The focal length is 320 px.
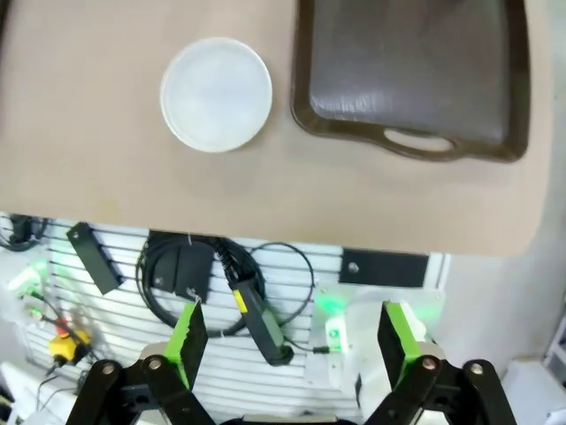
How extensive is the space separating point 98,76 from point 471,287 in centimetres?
160.1

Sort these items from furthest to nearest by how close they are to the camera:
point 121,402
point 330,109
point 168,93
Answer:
1. point 330,109
2. point 168,93
3. point 121,402

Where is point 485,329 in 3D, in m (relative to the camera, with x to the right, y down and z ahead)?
(1.069, 0.584, 1.394)

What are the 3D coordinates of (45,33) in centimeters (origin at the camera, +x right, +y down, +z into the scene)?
(-35.0, -27.3, 31.7)

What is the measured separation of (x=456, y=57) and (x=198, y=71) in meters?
0.299

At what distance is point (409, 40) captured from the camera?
303mm

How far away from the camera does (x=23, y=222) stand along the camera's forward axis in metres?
0.521

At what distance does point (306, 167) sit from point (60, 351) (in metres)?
0.657

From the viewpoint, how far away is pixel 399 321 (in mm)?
132

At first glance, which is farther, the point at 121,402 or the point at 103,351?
the point at 103,351

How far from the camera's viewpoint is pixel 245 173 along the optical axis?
14.13 inches

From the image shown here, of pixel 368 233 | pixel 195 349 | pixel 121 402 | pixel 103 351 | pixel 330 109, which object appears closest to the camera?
pixel 121 402

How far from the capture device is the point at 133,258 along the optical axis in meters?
0.560

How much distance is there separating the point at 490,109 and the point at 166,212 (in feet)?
1.372

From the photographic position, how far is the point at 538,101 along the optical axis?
0.308 meters

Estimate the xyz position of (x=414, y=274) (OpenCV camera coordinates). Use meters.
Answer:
(0.226, 0.096, 0.520)

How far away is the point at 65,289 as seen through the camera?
1.940ft

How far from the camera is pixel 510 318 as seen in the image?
1.377 meters

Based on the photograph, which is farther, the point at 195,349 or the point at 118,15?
the point at 118,15

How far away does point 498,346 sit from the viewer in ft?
4.670

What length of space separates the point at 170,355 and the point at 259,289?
455 millimetres

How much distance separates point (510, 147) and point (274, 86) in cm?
29.4

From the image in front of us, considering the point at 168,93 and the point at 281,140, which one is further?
the point at 281,140
